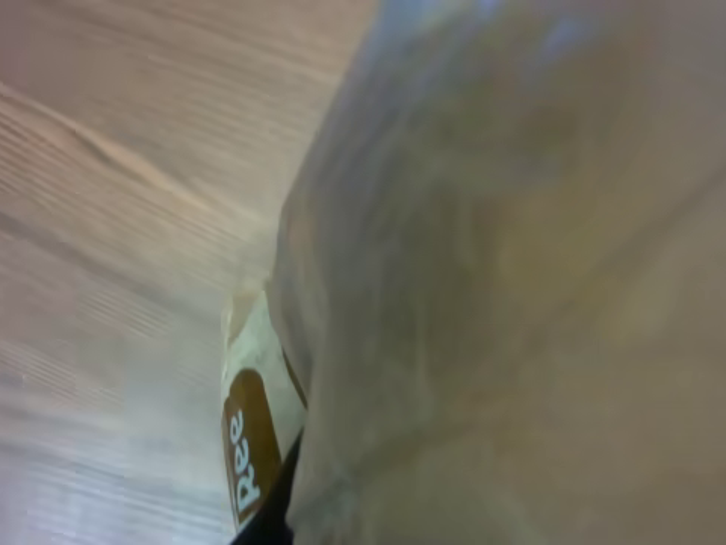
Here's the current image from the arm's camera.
Query: i need the depth for the spot at pixel <62, 127>
Result: 30.6 cm.
Query: Check whether the distance from the camera to the spot at pixel <198, 249> is below 20 cm. (yes/no)
Result: No.
Query: i need the depth for the spot at pixel <139, 473>
Result: 31.9 cm.
Query: Check whether the distance from the camera to the spot at pixel <478, 37> is below 20 cm. (yes/no)
Result: No.
Query: What's the depth to the spot at pixel <89, 149>?
Result: 30.8 cm.
Query: Measure how far the spot at pixel <89, 149> and the spot at pixel <139, 473> are from each other.
Result: 21.1 cm.
